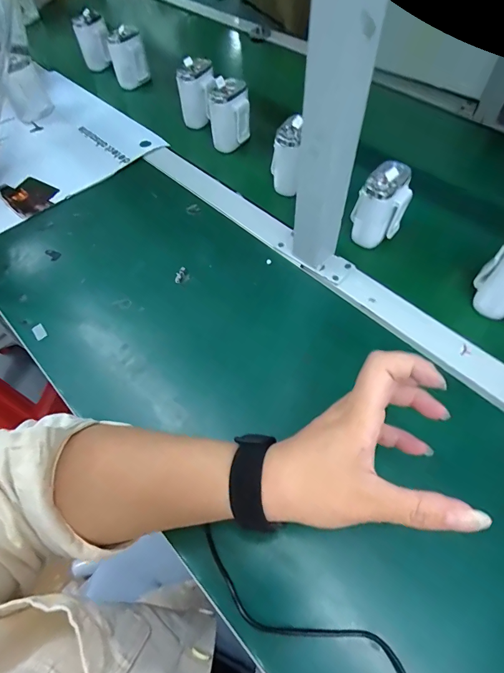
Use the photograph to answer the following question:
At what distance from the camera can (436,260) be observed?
0.988m

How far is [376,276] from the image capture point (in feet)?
3.588

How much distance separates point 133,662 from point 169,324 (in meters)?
0.296

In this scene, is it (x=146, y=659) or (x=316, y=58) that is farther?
(x=316, y=58)

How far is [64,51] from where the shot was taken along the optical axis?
100.4 cm

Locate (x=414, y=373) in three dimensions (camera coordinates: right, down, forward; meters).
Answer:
(0.102, 0.023, 0.231)

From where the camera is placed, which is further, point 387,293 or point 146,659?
point 387,293

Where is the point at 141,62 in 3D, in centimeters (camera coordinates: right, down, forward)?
(-20.6, -51.2, 68.3)

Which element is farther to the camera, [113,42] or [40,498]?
[113,42]

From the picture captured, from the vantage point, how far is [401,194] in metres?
0.415

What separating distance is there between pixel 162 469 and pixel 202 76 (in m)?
0.588

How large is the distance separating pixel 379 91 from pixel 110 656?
1062mm

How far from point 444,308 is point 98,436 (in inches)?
38.17

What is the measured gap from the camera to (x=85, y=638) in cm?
20.2

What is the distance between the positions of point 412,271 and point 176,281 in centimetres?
80.8

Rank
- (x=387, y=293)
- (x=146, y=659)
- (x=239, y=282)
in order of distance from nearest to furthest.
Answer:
1. (x=146, y=659)
2. (x=387, y=293)
3. (x=239, y=282)

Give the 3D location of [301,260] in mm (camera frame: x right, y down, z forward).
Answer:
(61, -94, 451)

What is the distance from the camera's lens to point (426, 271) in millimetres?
1015

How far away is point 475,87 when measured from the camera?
0.582m

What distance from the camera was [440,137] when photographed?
873mm

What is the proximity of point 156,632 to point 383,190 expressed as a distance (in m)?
0.464

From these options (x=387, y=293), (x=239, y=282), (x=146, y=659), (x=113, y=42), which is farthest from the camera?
(x=113, y=42)

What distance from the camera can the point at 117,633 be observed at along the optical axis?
23.3cm
